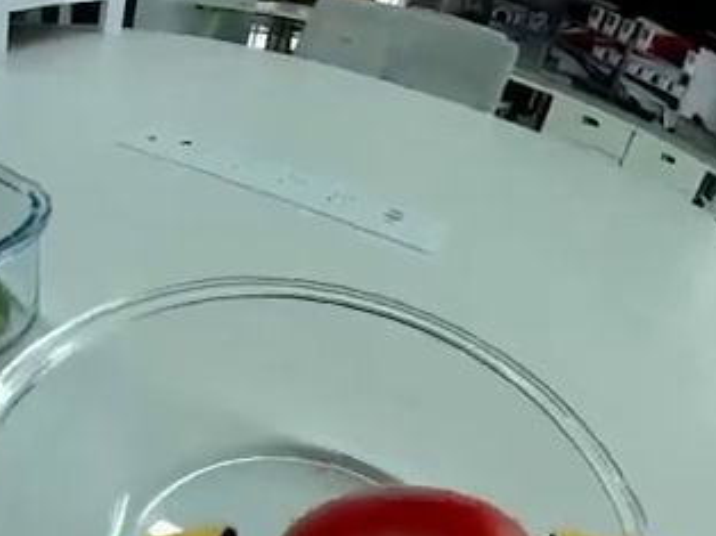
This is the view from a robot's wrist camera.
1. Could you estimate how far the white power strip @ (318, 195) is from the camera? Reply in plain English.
Approximately 0.355 meters.
